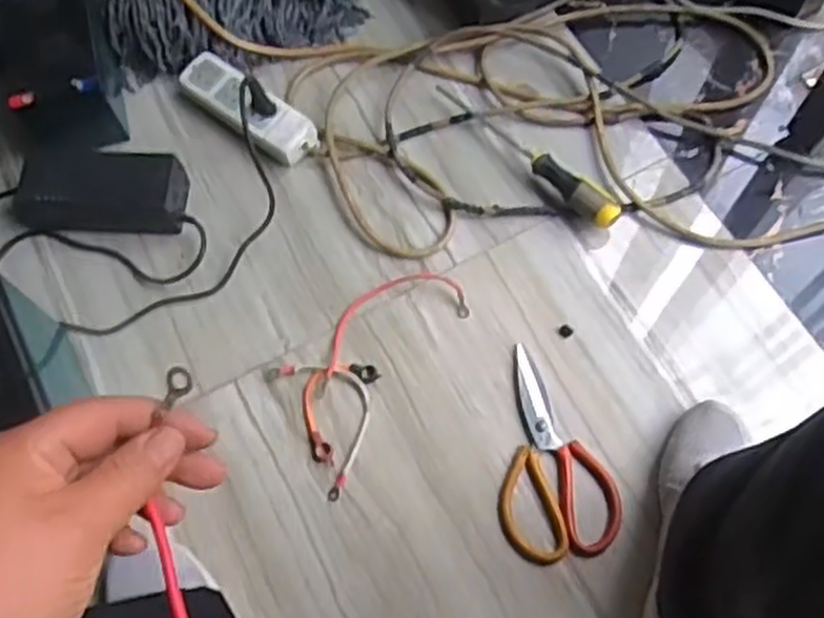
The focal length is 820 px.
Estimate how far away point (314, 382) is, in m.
0.822
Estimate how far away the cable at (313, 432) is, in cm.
80.0
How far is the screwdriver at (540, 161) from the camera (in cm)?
89.3
